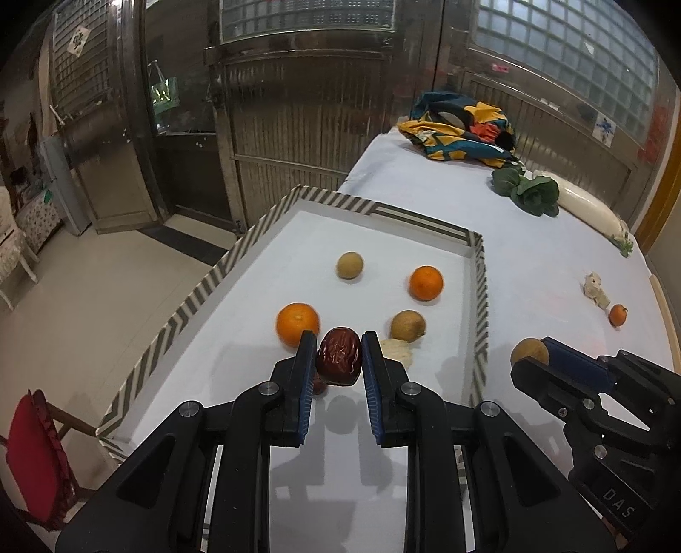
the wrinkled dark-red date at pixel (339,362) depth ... 11 centimetres.
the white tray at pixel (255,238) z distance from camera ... 25 centimetres.
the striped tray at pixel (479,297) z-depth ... 21 centimetres.
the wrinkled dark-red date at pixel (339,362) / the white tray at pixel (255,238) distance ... 18 centimetres.
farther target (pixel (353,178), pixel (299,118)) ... Pixel (299,118).
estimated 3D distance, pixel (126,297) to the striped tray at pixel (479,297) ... 162 centimetres.
